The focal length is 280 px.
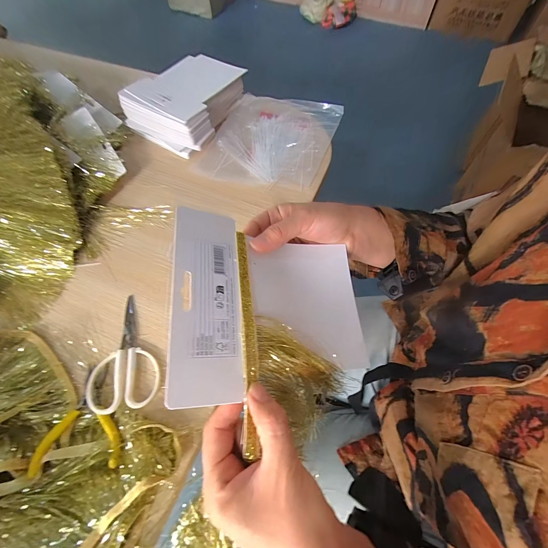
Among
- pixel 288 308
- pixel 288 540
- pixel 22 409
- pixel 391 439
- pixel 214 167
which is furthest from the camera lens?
pixel 214 167

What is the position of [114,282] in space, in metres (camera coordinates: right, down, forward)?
(-0.231, 0.013, 0.403)

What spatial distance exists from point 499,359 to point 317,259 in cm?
17.1

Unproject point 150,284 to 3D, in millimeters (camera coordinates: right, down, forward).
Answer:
(-177, 15, 400)

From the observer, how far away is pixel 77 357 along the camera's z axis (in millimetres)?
357

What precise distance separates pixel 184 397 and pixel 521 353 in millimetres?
244

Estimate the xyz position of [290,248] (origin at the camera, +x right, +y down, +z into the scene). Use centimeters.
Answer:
(1.7, -2.6, 28.9)

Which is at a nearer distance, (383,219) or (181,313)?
(181,313)

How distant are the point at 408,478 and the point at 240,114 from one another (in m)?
0.658

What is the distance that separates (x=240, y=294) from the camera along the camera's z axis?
23.4cm

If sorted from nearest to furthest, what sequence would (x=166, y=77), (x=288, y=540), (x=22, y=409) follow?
(x=288, y=540) < (x=22, y=409) < (x=166, y=77)

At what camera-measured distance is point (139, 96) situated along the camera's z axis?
49.9 centimetres

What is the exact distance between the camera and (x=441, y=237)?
1.085 ft

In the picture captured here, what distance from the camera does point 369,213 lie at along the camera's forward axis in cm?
31.1

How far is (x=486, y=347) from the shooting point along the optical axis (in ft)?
0.753

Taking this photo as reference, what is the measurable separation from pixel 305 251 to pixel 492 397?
7.72 inches

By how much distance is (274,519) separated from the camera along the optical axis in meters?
0.167

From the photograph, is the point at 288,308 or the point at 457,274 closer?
the point at 288,308

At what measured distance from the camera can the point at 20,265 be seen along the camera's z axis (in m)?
0.401

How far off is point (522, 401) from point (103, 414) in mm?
390

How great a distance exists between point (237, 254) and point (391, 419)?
0.335 metres

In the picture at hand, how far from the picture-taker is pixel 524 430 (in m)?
0.187
